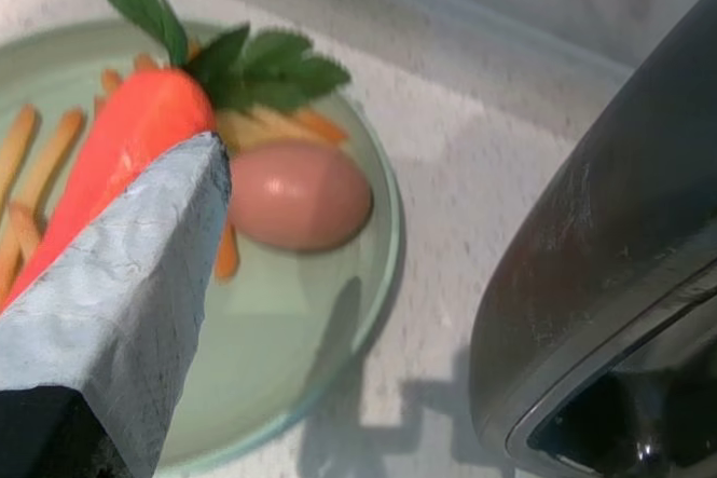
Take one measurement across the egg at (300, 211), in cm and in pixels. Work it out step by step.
Actual span ≈ 4.2 cm
Opposite edges: (299, 249), (302, 142)
Apparent span = √((302 − 299)² + (249 − 142)²) = 107 px
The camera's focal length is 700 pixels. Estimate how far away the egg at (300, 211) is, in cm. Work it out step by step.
Depth = focal length × actual span / apparent span = 700 × 4.2 / 107 = 27.5 cm
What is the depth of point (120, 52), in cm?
31.8
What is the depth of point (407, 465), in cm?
25.3
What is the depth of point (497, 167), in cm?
33.0
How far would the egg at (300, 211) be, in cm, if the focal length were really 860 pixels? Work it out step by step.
Depth = focal length × actual span / apparent span = 860 × 4.2 / 107 = 33.8 cm
